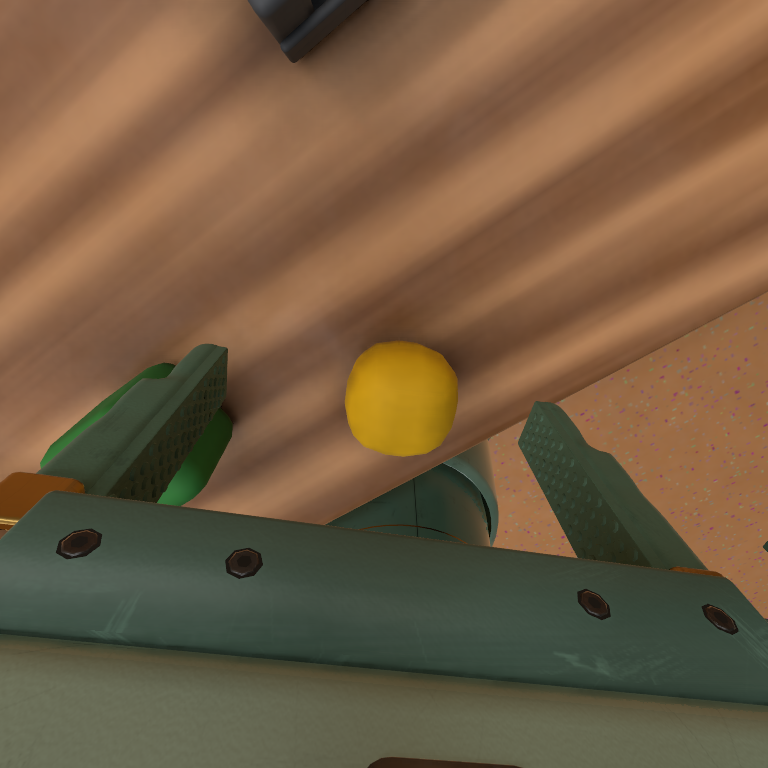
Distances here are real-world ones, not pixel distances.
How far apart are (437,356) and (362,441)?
0.047 m

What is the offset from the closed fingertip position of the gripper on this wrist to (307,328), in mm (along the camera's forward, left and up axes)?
(37, 34, 31)

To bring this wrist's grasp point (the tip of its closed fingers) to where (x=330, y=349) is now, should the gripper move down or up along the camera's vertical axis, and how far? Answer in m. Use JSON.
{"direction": "up", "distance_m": 0.021}

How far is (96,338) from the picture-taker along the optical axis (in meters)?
0.190

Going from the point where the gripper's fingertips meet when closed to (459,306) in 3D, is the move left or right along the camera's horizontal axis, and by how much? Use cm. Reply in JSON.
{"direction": "right", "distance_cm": 3.4}

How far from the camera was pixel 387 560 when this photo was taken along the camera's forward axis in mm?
61

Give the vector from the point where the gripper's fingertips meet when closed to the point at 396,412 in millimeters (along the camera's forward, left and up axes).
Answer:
(5, -5, -6)

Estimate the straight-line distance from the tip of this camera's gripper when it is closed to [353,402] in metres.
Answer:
0.018

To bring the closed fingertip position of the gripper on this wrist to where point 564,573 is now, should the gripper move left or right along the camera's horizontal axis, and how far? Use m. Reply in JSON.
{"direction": "right", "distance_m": 0.029}

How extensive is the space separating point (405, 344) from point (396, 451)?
0.144 feet

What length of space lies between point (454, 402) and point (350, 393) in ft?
0.138

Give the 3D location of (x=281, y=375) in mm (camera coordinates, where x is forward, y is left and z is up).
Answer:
(200, 49, 4)

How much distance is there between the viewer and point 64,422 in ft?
0.689

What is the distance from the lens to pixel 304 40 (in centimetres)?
12.1

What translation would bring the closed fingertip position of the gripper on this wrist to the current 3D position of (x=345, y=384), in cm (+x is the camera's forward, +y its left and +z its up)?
(5.1, 1.8, 0.5)

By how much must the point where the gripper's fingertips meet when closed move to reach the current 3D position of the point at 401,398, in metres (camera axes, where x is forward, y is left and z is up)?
(0.004, -0.007, 0.000)

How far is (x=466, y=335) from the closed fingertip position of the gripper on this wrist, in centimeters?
6.2

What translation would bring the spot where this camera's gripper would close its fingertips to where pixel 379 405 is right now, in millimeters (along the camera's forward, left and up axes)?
(6, 1, -3)

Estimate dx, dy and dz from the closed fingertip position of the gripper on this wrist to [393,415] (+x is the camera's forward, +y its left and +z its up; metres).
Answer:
(0.006, -0.004, -0.007)

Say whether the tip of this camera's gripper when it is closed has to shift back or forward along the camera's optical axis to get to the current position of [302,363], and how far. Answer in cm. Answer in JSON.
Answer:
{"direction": "forward", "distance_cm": 4.5}
